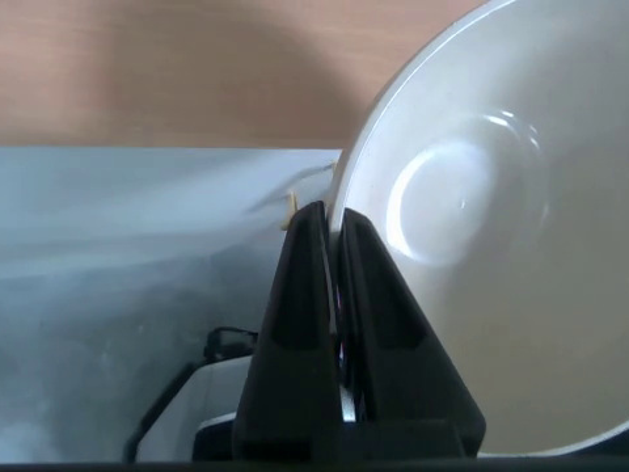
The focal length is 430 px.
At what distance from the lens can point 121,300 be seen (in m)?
0.84

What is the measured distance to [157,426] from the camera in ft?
2.42

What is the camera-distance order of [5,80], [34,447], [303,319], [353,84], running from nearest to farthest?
[303,319]
[5,80]
[353,84]
[34,447]

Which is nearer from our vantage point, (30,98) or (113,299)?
(30,98)

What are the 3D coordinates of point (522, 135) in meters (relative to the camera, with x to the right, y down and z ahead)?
(0.074, -0.036, 0.155)

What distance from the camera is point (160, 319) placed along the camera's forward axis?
2.872 ft

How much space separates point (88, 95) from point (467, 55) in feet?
0.42

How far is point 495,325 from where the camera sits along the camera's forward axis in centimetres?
16.7

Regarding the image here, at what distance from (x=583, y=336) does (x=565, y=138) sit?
73mm

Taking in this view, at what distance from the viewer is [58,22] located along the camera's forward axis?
150 mm

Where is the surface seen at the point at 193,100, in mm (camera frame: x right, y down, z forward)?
(-48, -54, 169)

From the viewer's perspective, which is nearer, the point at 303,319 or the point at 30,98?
the point at 303,319

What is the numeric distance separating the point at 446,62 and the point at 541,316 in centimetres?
10.3

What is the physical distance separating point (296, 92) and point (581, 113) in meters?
0.11

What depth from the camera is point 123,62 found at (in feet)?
0.52

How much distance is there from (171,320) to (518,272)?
829 mm

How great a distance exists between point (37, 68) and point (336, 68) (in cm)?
12.5

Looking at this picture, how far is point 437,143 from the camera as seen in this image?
0.500 ft

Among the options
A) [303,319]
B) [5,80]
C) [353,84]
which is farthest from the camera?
[353,84]

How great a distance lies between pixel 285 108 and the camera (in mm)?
189

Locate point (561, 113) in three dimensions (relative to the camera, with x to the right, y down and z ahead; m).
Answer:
(0.085, -0.042, 0.149)

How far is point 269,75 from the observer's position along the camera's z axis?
188 mm
